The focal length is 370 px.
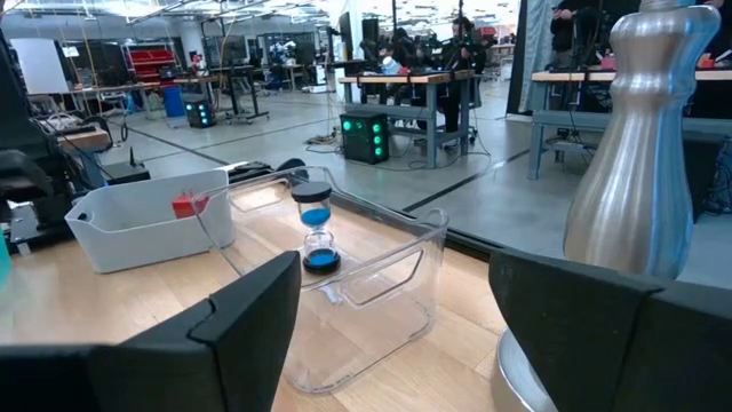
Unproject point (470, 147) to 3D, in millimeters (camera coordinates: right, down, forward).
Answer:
(1145, -623, 4021)

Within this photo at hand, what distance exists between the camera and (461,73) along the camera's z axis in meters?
3.409

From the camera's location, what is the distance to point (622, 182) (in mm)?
185

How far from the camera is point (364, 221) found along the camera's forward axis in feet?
1.880

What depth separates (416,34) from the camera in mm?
3495

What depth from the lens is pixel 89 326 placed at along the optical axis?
15.11 inches

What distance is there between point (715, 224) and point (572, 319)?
9.366ft

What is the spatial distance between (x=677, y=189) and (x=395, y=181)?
3.018 m

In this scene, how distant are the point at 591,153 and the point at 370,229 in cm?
299.4

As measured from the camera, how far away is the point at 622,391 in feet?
0.199

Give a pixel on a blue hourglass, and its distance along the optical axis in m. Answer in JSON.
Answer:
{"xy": [315, 229], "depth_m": 0.439}

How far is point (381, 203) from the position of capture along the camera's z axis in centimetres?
279.6

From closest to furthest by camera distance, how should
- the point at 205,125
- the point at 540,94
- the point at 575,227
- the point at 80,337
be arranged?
the point at 575,227, the point at 80,337, the point at 540,94, the point at 205,125

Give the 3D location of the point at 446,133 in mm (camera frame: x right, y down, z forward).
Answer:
(782, -682, 3557)

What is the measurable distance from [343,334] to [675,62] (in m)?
0.303

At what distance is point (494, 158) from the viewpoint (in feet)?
11.748

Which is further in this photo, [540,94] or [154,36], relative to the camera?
[154,36]

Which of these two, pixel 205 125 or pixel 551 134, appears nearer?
pixel 551 134
